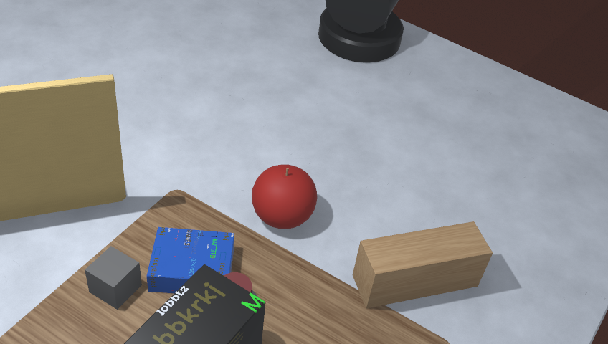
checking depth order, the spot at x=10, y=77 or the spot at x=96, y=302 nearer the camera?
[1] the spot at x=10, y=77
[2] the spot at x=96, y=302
2
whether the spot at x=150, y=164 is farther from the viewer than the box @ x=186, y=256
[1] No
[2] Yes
2
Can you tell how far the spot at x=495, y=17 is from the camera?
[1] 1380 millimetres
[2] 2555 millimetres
2
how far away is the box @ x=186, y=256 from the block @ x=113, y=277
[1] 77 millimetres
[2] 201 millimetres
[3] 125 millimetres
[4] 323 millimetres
1
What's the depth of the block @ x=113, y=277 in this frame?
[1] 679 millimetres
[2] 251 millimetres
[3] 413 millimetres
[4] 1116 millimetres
1
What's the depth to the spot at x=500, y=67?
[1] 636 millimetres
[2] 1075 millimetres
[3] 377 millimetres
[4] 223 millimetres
2
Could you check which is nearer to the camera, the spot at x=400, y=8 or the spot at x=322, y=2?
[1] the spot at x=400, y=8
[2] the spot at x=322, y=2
2
